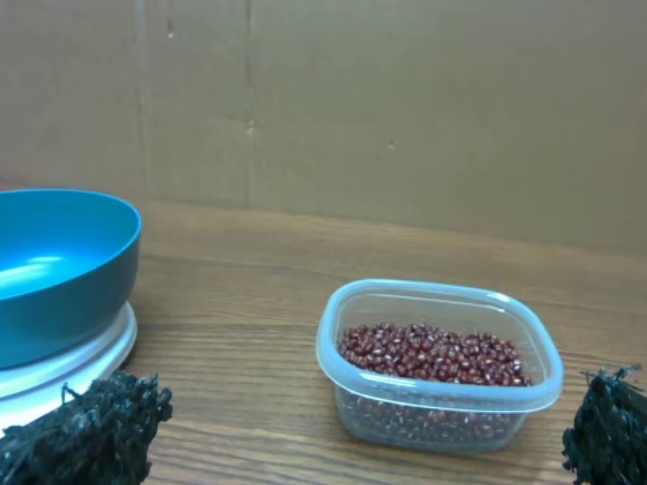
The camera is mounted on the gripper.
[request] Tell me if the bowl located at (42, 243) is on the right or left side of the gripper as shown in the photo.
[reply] left
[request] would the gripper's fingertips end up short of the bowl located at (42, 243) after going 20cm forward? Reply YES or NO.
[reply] YES
